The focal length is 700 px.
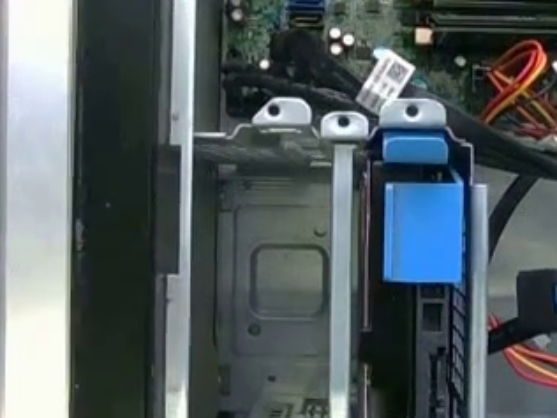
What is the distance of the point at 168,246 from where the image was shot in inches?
7.00

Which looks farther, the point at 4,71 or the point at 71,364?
the point at 4,71

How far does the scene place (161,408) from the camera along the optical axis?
179 millimetres

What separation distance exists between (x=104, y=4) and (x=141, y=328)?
0.257 ft

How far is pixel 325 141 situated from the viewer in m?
0.192

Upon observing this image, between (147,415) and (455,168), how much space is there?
10.3 centimetres

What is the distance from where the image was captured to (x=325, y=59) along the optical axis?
0.263m

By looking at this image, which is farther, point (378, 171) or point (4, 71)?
point (4, 71)

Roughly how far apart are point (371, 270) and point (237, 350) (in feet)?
0.557

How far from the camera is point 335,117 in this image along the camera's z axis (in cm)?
18.3

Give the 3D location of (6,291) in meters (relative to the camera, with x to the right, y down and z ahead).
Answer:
(-0.132, 0.040, 0.362)

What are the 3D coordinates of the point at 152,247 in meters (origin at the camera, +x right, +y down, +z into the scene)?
(-0.030, 0.009, 0.175)

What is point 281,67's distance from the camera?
29.9cm

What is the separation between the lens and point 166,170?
177mm

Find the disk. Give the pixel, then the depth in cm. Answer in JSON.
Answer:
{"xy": [422, 231], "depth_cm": 18.1}

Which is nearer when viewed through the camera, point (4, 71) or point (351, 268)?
point (351, 268)

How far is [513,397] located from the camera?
33.4 centimetres
